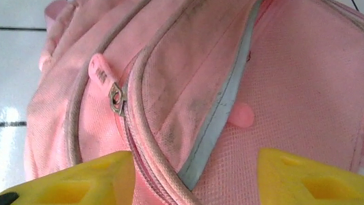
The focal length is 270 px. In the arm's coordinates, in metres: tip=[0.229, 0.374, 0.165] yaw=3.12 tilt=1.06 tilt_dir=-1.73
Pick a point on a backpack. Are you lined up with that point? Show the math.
Backpack: pixel (298, 75)
Where the gripper would land if lowered vertically: (182, 175)
Error right in the image ≈ 0.089 m
Error up in the image ≈ 0.074 m
Image right, in the arm's axes = (cos(yaw), sin(yaw)) = (cos(3.12), sin(3.12)) = (-1.000, 0.022)
Image up, in the arm's axes = (-sin(yaw), cos(yaw)) = (-0.022, -1.000)
Move = error right × image right + error up × image up = 0.089 × (-1.000, 0.022) + 0.074 × (-0.022, -1.000) = (-0.091, -0.072) m
Target = tip + move = (0.229, 0.374) + (-0.091, -0.072) = (0.138, 0.302) m
Distance to move = √((-0.091)² + (-0.072)²) = 0.116 m
Lined up (within 0.02 m)? 0.116 ≥ 0.02, so no
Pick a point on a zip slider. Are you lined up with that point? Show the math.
Zip slider: pixel (115, 97)
Where the gripper would land if lowered vertically: (182, 175)
Error right in the image ≈ -0.031 m
Error up in the image ≈ 0.034 m
Image right, in the arm's axes = (cos(yaw), sin(yaw)) = (cos(3.12), sin(3.12)) = (-1.000, 0.022)
Image up, in the arm's axes = (-sin(yaw), cos(yaw)) = (-0.022, -1.000)
Move = error right × image right + error up × image up = -0.031 × (-1.000, 0.022) + 0.034 × (-0.022, -1.000) = (0.030, -0.035) m
Target = tip + move = (0.229, 0.374) + (0.030, -0.035) = (0.259, 0.339) m
Distance to move = √(0.030² + (-0.035)²) = 0.046 m
Lined up (within 0.02 m)? 0.046 ≥ 0.02, so no
